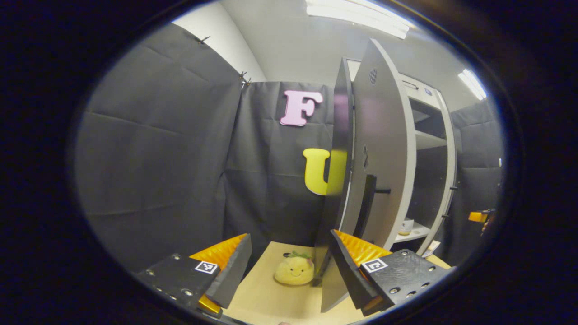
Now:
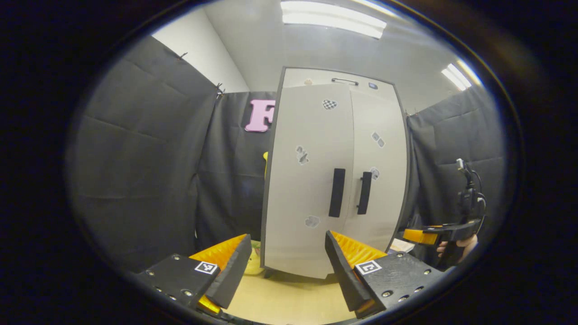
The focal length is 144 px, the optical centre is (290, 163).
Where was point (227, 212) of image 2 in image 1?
[260, 216]
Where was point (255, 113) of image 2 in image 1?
[291, 105]
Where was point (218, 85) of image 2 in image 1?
[243, 74]
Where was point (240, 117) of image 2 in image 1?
[273, 108]
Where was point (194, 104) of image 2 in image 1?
[219, 92]
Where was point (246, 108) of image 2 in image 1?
[279, 99]
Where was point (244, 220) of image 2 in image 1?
[281, 225]
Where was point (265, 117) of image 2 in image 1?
[303, 110]
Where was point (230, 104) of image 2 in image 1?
[259, 94]
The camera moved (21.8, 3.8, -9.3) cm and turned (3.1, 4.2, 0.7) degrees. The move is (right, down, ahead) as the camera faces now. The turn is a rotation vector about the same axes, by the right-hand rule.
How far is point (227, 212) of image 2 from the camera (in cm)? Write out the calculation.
In image 1: (260, 216)
Lens distortion: too large to triangulate
Depth by eye ≈ 99.6 cm
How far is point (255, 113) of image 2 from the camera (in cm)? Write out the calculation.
In image 1: (291, 105)
Lens distortion: too large to triangulate
Depth by eye ≈ 112.7 cm
